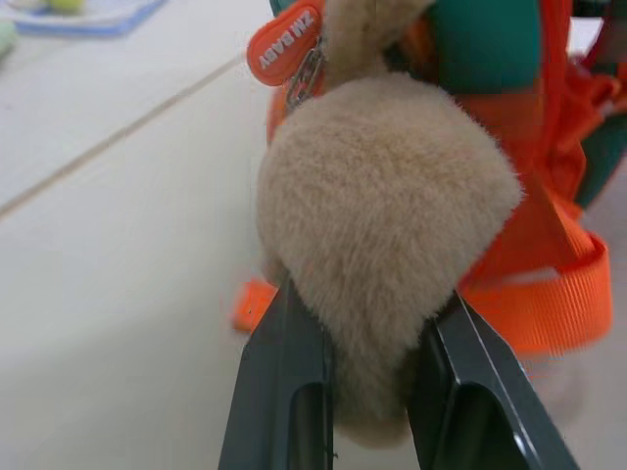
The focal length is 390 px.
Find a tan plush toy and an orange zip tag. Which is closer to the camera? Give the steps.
Tan plush toy: at (381, 235), depth ≈ 6.3 cm
Orange zip tag: at (285, 44), depth ≈ 10.1 cm
Depths: 6.3 < 10.1
Answer: tan plush toy
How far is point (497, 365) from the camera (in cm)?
6.0
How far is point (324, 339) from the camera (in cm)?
6.2
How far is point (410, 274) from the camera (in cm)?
6.2
